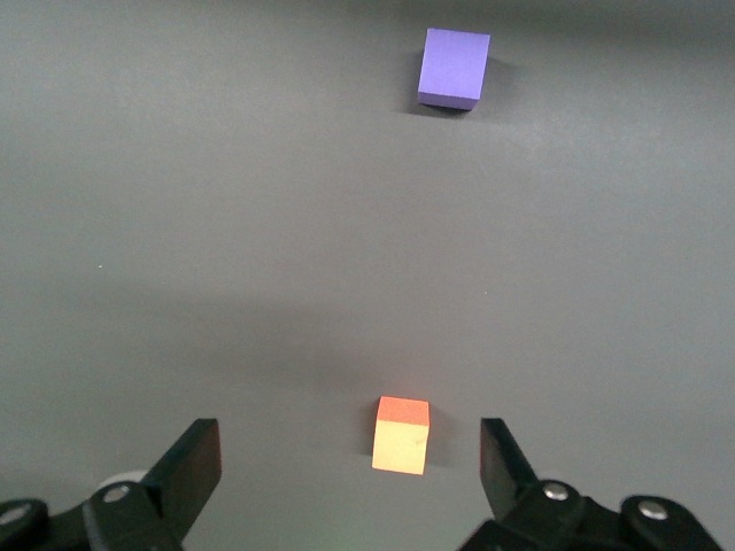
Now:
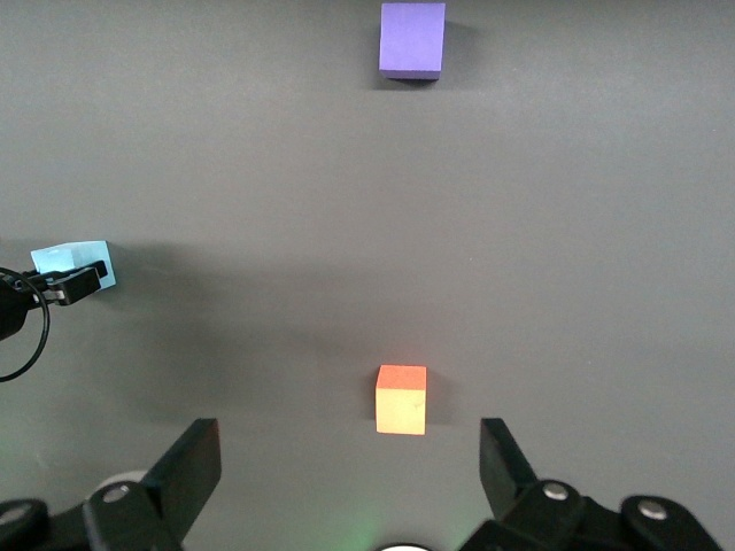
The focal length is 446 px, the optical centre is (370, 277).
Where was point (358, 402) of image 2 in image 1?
[353, 435]
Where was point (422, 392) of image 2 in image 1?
[424, 427]
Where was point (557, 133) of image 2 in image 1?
[583, 175]
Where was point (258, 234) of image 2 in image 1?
[269, 247]
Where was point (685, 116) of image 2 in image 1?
[708, 171]
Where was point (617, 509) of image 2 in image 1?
on the gripper
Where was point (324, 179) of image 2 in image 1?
[344, 197]
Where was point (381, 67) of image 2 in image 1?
[420, 89]
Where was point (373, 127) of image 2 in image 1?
[401, 150]
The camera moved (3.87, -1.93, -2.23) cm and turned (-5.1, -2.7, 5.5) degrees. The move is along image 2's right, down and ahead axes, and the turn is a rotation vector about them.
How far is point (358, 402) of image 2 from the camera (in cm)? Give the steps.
In image 1: (353, 435)
Lens distortion: small
With the camera's turn undone = (353, 435) rotated by (5.1, 2.7, -5.5) degrees = (387, 392)
Disparity in x = 387 - 358 = 29 px
Pixels from centre = 387 - 370 = 17 px
Depth = (focal length * move right - pixels from centre * move ahead) / disparity = (446 * 3.87 - 17 * (-2.23)) / 29 = (1726.02 - (-37.91)) / 29 = 1763.93 / 29 = 60.8 cm
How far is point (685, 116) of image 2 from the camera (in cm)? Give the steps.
In image 1: (708, 171)
Lens distortion: small
With the camera's turn undone = (708, 171) rotated by (5.1, 2.7, -5.5) degrees = (739, 87)
Disparity in x = 739 - 685 = 54 px
Pixels from centre = 739 - 370 = 369 px
Depth = (focal length * move right - pixels from centre * move ahead) / disparity = (446 * 3.87 - 369 * (-2.23)) / 54 = (1726.02 - (-822.87)) / 54 = 2548.89 / 54 = 47.2 cm
